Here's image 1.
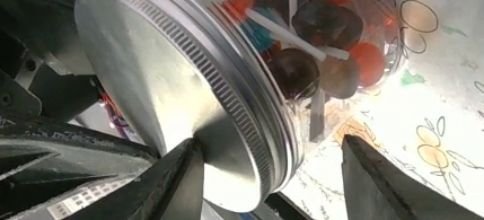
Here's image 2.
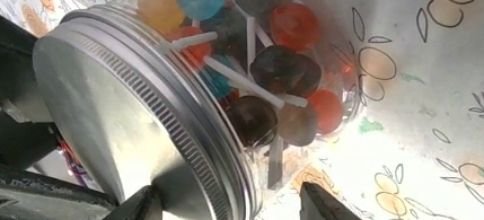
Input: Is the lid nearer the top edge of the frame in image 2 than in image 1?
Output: No.
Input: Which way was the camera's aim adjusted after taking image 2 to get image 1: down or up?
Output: Down.
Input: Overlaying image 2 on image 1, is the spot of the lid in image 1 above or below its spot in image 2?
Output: Above.
